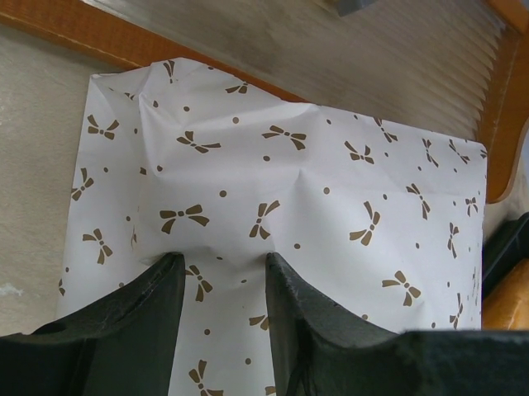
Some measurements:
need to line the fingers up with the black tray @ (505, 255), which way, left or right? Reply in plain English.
That's right.
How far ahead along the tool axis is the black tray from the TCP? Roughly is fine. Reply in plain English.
0.16 m forward.
